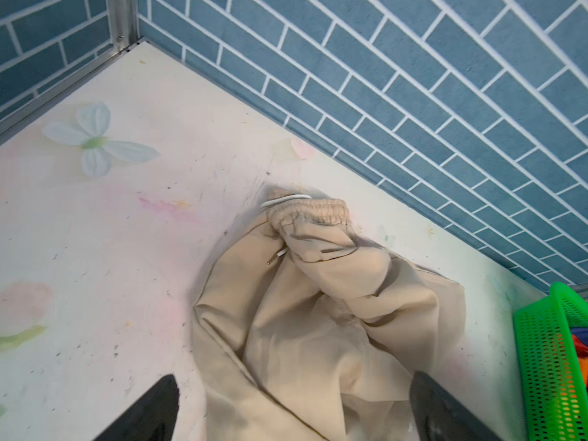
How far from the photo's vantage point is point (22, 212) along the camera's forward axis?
25.0 cm

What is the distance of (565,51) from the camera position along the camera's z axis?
1.183ft

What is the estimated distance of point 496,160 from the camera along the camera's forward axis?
49.3 cm

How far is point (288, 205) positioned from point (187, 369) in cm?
21.9

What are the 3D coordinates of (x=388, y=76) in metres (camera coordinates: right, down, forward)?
(0.157, -0.220, 0.428)

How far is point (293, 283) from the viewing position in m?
0.320

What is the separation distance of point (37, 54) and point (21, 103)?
0.066 meters

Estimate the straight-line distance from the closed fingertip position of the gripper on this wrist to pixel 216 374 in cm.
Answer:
19.8

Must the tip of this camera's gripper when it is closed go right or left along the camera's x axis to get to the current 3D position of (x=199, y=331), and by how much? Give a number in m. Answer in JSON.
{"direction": "left", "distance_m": 0.100}

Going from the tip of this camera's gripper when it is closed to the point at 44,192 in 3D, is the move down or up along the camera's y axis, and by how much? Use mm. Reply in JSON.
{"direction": "up", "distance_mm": 86}

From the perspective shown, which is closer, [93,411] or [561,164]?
[93,411]

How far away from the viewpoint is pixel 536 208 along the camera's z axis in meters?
0.553

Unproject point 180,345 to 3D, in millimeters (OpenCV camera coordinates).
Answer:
(-121, 124, 253)

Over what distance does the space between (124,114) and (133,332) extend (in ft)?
0.927

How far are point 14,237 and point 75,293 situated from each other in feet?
0.251

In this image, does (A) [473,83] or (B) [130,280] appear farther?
(A) [473,83]

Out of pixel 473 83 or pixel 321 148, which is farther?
pixel 321 148

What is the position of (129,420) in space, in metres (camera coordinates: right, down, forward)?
(-0.047, 0.053, 0.066)

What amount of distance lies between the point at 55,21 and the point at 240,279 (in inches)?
16.60

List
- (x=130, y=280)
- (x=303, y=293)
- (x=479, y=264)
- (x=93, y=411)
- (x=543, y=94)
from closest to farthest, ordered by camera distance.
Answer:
(x=93, y=411) → (x=130, y=280) → (x=303, y=293) → (x=543, y=94) → (x=479, y=264)

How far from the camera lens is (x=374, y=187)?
551 mm

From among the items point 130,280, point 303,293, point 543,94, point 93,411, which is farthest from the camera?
point 543,94

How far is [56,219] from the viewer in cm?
25.9

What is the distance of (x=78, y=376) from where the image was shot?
20.8 centimetres

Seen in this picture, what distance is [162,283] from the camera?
0.898 ft

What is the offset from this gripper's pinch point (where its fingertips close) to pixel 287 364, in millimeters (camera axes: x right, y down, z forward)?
(-5, 78, 150)

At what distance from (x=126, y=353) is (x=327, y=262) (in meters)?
0.224
